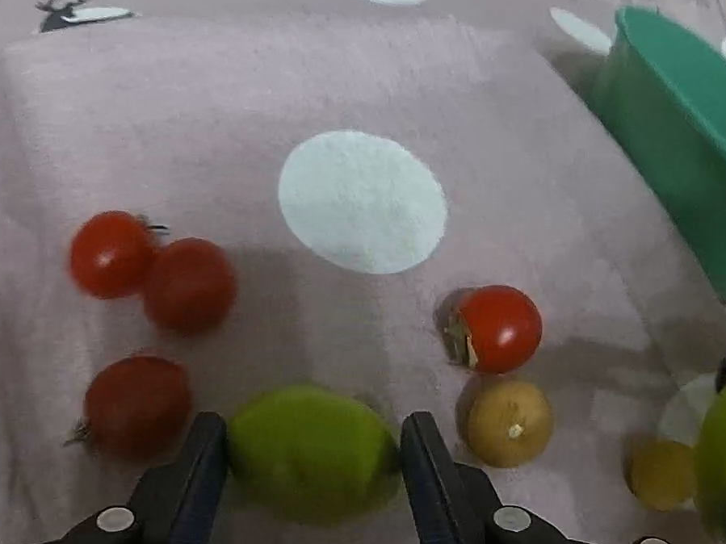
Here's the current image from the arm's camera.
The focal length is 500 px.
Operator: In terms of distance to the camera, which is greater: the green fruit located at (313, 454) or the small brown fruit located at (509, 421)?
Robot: The small brown fruit
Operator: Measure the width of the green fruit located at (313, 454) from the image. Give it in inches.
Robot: 1.5 inches
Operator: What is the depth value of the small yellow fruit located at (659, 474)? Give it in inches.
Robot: 5.3 inches
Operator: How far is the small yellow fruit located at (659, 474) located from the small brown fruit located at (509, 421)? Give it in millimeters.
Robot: 67 millimeters
